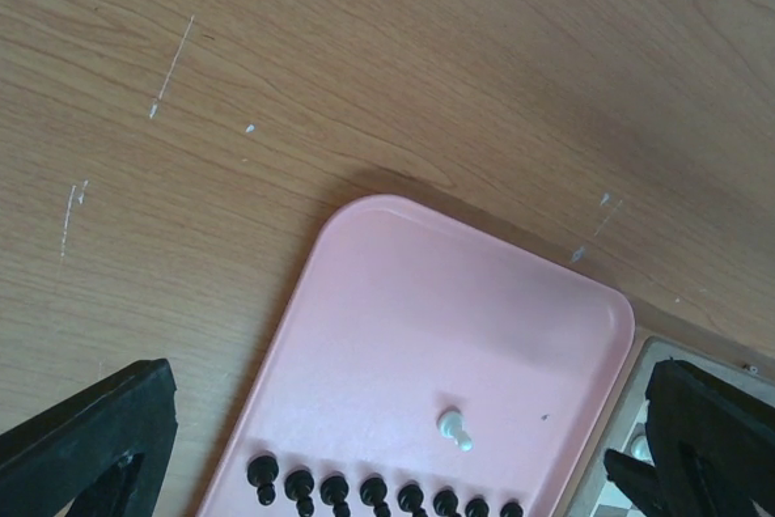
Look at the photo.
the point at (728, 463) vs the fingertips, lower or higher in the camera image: Lower.
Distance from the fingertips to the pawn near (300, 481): 212 mm.
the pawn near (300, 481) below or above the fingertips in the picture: Below.
